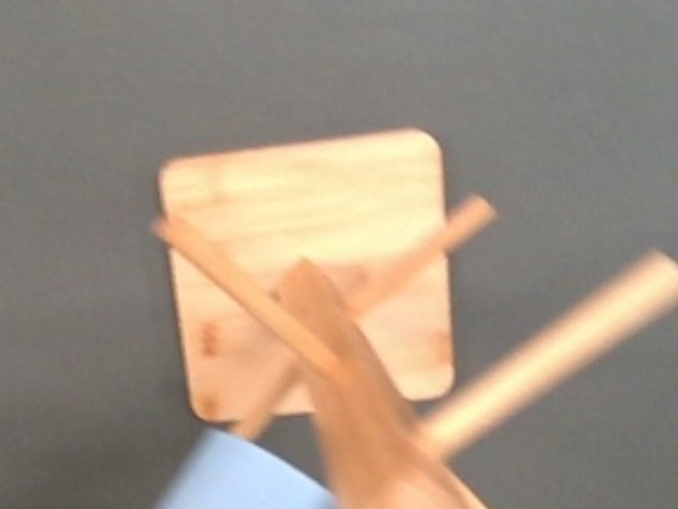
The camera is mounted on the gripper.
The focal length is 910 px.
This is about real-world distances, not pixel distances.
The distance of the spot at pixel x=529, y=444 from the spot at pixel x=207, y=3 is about 33.8 centimetres.
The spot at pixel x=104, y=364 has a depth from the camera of 55.3 centimetres.
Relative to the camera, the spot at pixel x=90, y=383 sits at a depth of 55.3 centimetres.
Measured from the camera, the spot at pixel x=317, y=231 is 55.0 centimetres away.
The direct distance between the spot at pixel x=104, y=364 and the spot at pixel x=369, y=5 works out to 26.5 centimetres.
